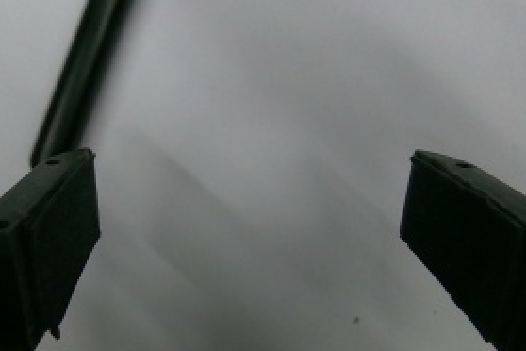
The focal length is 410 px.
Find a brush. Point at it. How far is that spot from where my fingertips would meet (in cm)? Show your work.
Where the fingertips would meet: pixel (246, 180), depth ≈ 11.2 cm
Brush: pixel (89, 48), depth ≈ 11.6 cm
Forward = object depth − fingertip depth = 11.6 − 11.2 = 0.4 cm
Right of the fingertips ≈ -4.4 cm
Down from the fingertips ≈ -3.7 cm
Straight-line distance = √(forward² + right² + down²) = √(0.4² + (-4.4)² + (-3.7)²) = 5.8 cm
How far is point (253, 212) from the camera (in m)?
0.121
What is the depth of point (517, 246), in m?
0.063
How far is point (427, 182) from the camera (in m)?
0.086
